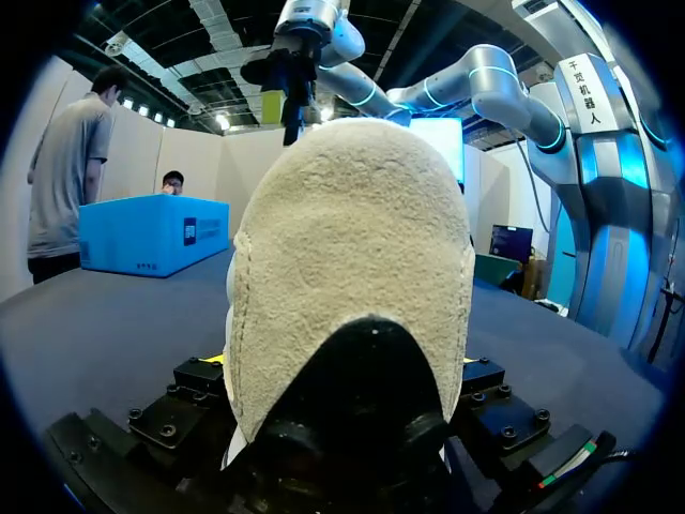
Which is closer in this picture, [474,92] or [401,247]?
[401,247]

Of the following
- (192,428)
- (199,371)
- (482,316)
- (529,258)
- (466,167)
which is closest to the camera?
(192,428)

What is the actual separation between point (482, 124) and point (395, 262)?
4.375m

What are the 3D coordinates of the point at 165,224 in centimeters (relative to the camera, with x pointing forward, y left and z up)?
(28.9, 29.0, 6.2)

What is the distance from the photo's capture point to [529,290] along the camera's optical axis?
1941 millimetres

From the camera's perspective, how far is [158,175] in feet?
5.556

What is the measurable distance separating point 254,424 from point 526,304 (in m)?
0.422

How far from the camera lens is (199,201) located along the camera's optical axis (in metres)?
0.414

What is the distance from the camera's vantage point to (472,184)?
6.919ft

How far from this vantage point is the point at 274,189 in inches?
2.51

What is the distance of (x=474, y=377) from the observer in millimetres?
75

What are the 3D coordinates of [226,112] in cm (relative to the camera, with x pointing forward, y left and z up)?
(373.1, 252.4, 328.8)

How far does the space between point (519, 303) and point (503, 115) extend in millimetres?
383

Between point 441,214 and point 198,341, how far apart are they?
0.196 meters

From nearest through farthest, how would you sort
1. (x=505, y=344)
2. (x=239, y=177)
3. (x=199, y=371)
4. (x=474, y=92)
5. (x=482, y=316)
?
(x=199, y=371) → (x=505, y=344) → (x=482, y=316) → (x=474, y=92) → (x=239, y=177)

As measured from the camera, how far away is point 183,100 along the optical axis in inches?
121.78

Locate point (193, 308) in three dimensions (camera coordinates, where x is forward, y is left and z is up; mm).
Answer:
(214, 167, -53)

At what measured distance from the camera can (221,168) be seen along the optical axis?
2.232m

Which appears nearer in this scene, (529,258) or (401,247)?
(401,247)

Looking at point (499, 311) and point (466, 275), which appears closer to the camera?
point (466, 275)

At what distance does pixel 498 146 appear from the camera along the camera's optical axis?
2933mm

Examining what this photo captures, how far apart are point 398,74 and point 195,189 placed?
166.75 inches

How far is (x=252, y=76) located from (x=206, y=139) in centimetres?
257.9
